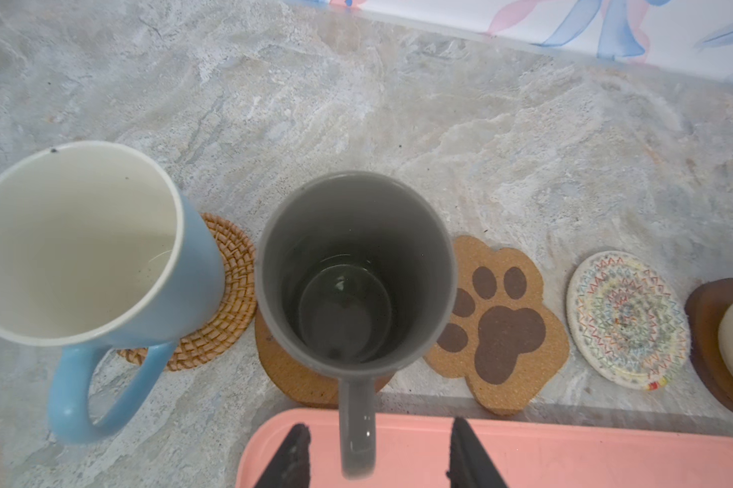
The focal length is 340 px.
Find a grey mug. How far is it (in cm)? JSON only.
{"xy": [356, 272], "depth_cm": 24.4}
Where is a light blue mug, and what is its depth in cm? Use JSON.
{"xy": [89, 268], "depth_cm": 18.9}
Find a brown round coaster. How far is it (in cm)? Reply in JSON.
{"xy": [707, 305], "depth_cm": 28.3}
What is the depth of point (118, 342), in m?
0.14
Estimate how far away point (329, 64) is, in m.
0.33
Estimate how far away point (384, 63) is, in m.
0.34
